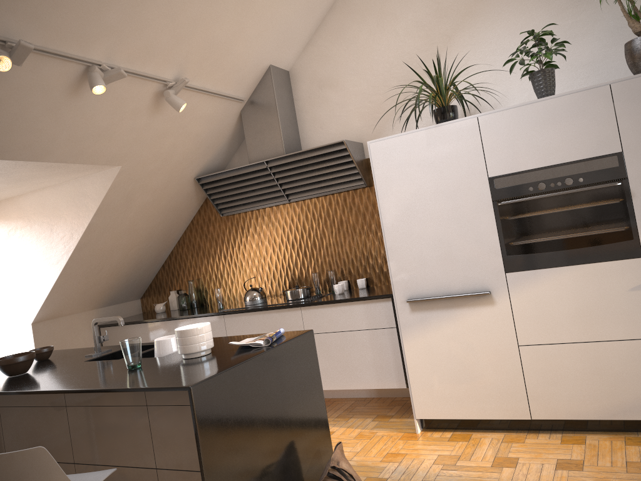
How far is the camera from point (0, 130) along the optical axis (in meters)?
3.24

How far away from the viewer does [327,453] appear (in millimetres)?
2938

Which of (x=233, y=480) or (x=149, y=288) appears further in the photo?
(x=149, y=288)

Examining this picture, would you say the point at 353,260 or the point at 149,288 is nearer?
the point at 353,260

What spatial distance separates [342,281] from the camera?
4.78 metres

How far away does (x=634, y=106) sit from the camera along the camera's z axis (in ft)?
10.0

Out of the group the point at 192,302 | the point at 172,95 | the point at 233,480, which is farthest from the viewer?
the point at 192,302

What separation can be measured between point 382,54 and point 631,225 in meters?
2.36

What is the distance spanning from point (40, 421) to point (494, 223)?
114 inches

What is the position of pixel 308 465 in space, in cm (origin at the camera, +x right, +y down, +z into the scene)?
(-6, 123, 276)

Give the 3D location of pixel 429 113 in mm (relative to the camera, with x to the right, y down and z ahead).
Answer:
(859, -822, 4389)

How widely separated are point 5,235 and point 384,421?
143 inches

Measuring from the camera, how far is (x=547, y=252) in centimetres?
329

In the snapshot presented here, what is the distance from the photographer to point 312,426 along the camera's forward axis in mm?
2854

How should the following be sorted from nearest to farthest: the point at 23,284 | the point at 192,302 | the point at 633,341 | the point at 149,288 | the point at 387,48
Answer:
the point at 633,341 < the point at 387,48 < the point at 23,284 < the point at 192,302 < the point at 149,288

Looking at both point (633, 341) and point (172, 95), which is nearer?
point (633, 341)

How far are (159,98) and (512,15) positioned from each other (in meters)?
2.65

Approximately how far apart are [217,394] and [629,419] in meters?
2.37

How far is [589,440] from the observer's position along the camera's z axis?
319 centimetres

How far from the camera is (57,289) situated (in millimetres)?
4725

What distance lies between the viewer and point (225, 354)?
2706 millimetres

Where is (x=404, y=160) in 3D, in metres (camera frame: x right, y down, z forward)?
(0.56, -0.37, 3.68)

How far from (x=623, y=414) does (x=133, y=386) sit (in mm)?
2667
